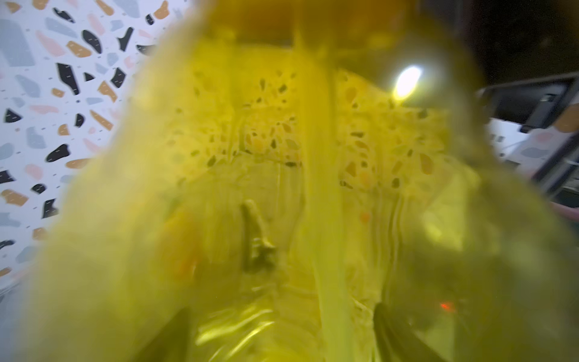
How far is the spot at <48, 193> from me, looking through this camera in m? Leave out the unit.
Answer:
0.449
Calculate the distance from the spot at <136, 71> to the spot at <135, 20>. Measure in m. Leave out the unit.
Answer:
0.112
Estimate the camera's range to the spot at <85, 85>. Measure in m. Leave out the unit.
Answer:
0.462
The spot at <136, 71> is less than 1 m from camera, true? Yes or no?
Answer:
Yes.
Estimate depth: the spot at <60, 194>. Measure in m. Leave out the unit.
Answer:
0.466
